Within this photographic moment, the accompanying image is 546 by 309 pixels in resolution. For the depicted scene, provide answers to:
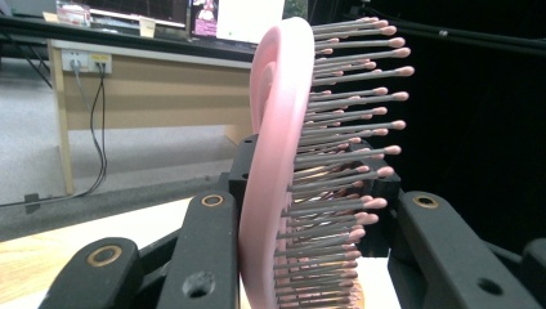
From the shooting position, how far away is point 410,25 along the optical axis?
1.062 meters

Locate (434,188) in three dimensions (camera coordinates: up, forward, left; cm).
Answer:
(-13.2, 108.2, -62.9)

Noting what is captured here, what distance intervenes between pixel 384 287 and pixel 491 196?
87.9 cm

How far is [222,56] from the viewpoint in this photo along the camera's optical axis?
3.608 ft

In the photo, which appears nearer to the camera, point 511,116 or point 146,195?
point 511,116

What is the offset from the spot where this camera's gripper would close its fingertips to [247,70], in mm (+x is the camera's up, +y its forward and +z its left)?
(493, 1513, 155)

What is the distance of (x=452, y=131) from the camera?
1.018 meters

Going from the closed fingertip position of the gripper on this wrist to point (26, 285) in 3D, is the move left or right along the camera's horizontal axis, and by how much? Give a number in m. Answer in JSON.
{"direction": "left", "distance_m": 0.238}

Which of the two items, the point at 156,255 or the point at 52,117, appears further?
the point at 52,117

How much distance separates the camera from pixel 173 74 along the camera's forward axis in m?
1.383

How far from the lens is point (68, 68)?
3.680 feet

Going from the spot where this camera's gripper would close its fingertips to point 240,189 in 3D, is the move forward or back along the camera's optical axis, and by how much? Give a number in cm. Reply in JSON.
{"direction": "back", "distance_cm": 2.3}

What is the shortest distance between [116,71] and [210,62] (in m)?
0.435

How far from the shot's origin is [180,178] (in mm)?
1673

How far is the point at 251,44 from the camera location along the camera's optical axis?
6.157 feet

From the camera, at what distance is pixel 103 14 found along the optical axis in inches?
53.24

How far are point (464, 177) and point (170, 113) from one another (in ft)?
4.424

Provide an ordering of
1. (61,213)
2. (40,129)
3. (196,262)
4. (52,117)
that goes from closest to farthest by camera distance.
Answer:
1. (196,262)
2. (61,213)
3. (40,129)
4. (52,117)

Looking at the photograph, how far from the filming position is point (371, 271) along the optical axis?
1.149 feet

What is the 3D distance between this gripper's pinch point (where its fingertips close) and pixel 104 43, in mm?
957

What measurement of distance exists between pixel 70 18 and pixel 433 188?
1663 millimetres

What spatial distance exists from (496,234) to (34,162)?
2182mm

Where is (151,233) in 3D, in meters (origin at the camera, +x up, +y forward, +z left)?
(-0.100, 0.352, 0.154)

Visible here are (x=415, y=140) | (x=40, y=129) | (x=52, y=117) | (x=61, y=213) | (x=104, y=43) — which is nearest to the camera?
(x=104, y=43)

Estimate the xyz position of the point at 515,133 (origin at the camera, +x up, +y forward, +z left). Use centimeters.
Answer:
(6.9, 88.9, -77.9)

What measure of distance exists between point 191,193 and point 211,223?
1576 millimetres
